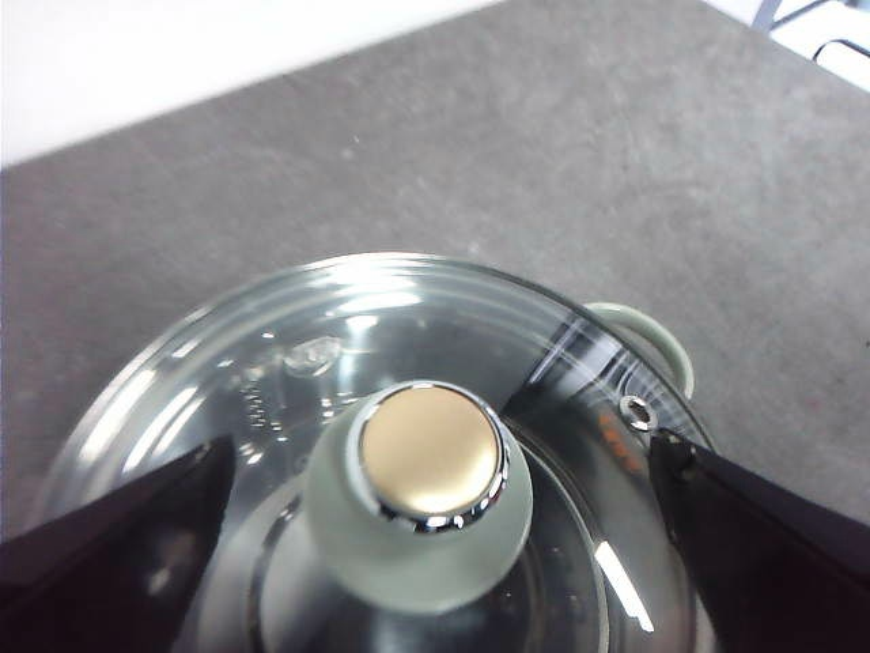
distance, fingertips to the lid @ column 294, row 353: 0.15 meters
